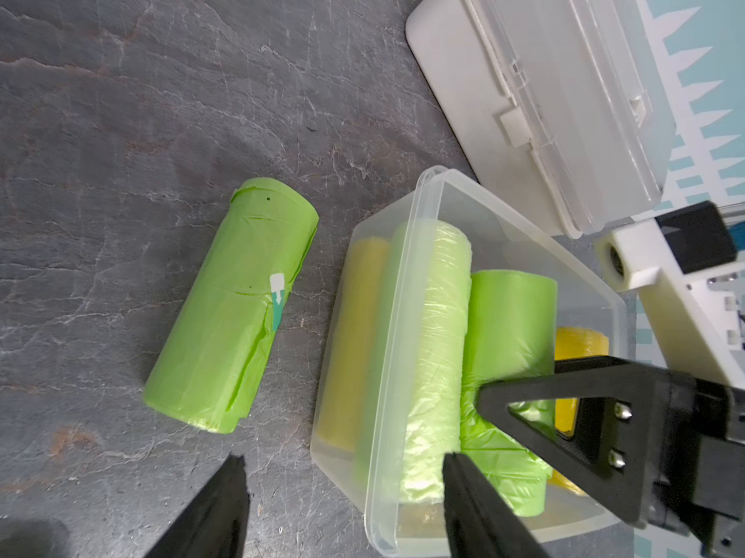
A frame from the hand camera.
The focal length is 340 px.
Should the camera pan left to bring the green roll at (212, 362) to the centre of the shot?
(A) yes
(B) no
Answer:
A
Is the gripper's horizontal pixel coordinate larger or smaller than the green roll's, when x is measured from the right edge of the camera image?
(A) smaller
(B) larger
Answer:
A
